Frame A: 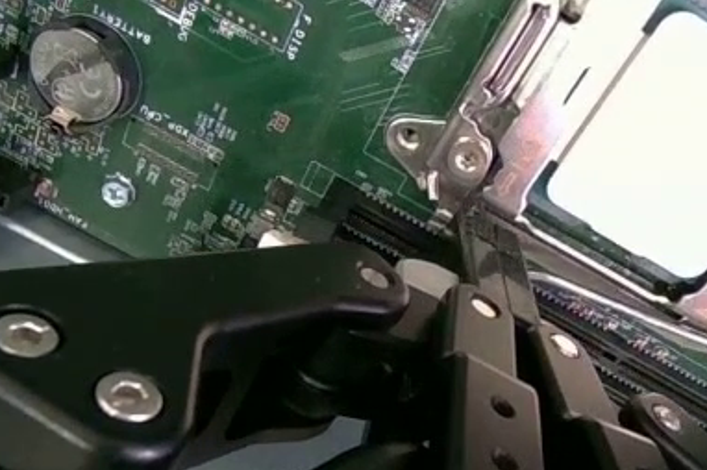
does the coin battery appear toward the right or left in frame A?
left

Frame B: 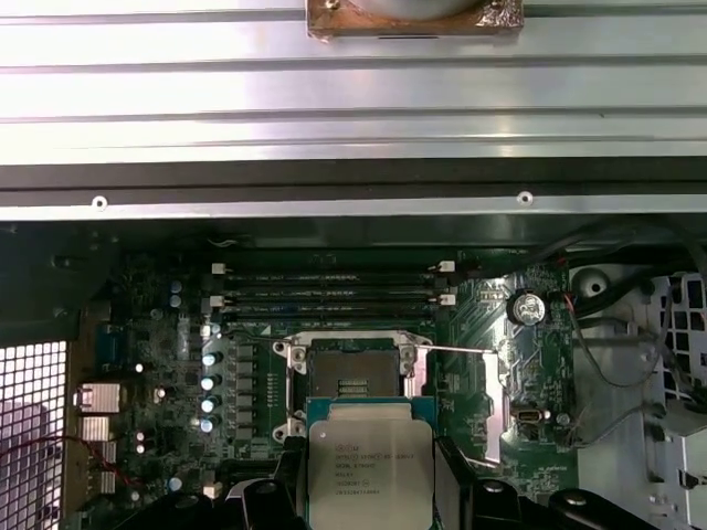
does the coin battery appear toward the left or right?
right

